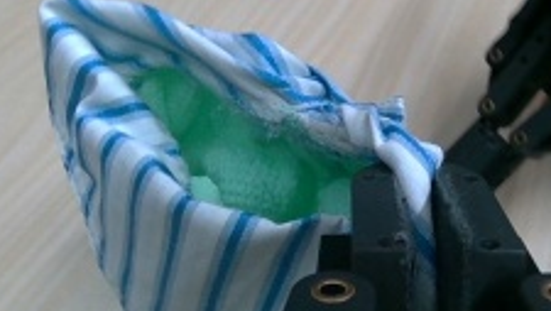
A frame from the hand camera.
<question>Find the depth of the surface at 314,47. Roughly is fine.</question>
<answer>0.31 meters.</answer>
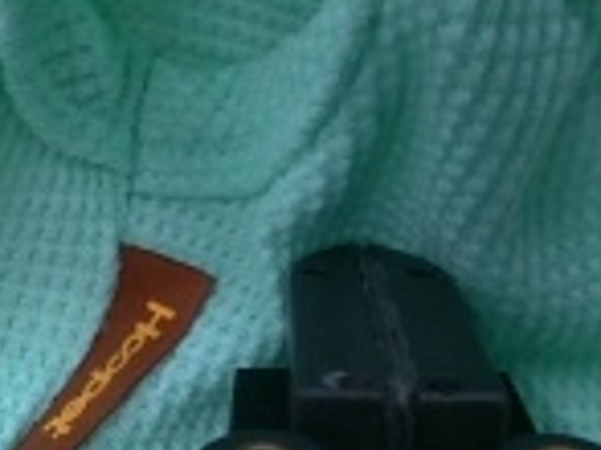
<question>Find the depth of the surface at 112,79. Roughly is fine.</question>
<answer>0.10 meters.</answer>
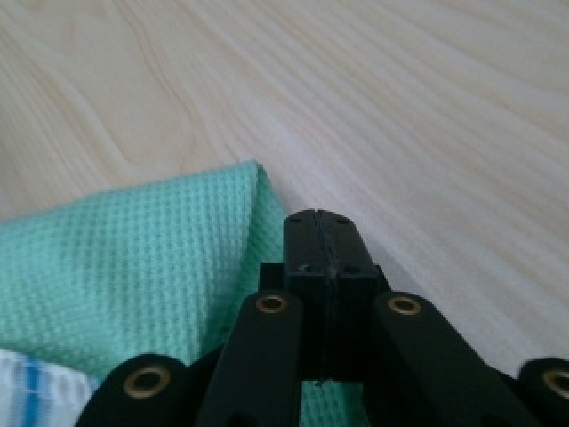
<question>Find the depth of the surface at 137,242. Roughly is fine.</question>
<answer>0.09 meters.</answer>
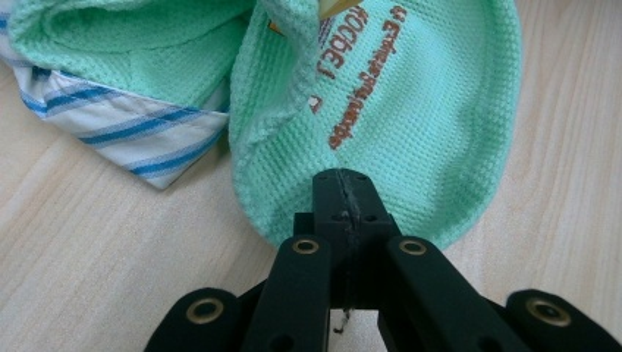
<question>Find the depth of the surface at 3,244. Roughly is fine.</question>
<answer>0.10 meters.</answer>
